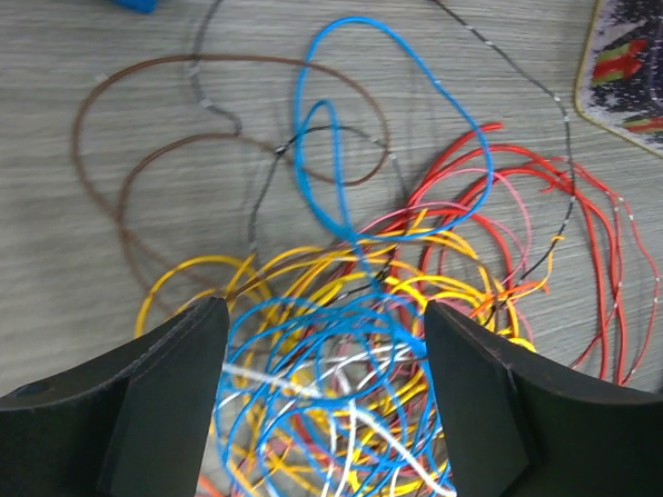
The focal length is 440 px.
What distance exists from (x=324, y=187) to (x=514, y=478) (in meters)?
0.153

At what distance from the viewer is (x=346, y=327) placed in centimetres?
18.3

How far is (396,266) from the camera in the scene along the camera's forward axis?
21.8cm

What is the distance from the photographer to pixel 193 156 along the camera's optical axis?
185 millimetres

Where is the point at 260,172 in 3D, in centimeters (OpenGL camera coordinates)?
(-3.1, 3.4, -19.6)

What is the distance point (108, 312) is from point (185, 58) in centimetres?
10.9

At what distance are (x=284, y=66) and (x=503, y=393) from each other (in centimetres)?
16.6

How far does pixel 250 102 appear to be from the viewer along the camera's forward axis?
191 millimetres

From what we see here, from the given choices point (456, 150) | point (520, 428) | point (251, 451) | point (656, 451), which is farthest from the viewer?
point (456, 150)

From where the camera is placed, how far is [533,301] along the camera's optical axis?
0.859 ft

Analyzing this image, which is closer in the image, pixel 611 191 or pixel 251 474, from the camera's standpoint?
pixel 251 474

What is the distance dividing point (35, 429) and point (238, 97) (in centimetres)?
16.3

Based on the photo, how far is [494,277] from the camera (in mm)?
248

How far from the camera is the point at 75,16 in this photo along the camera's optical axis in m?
0.165

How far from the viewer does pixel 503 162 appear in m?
0.243

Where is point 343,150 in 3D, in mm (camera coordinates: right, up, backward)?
(6, 46, -208)

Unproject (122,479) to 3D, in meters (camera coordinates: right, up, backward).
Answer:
(-0.035, -0.039, -0.073)

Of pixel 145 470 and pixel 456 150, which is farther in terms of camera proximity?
pixel 456 150

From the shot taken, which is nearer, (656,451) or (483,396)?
(656,451)

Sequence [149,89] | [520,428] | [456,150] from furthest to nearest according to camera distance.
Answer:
[456,150] → [149,89] → [520,428]

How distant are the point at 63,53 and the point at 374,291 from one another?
0.157 meters

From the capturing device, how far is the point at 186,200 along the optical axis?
18.6cm

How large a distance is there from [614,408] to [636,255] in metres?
0.299
